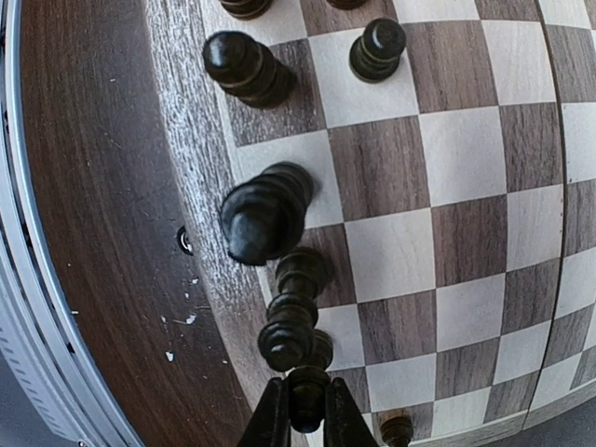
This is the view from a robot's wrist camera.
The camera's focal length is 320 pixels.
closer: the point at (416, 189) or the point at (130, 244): point at (416, 189)
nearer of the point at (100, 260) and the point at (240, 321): point at (240, 321)
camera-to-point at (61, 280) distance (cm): 15
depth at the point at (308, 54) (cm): 9
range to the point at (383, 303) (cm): 11
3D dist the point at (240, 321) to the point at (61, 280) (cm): 13
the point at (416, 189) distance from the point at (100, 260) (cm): 15
